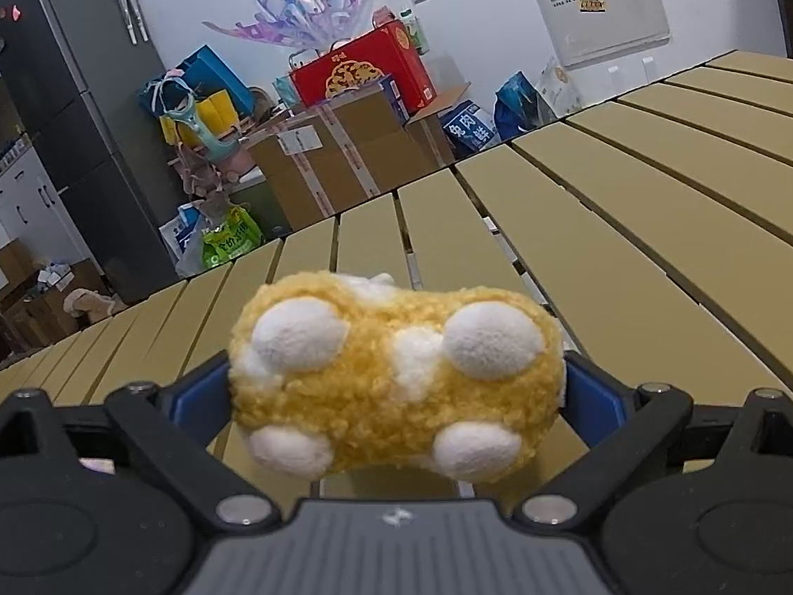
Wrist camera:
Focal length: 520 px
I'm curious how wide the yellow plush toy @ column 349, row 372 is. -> about 0.044 meters
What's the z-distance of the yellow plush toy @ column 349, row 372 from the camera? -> about 0.116 meters
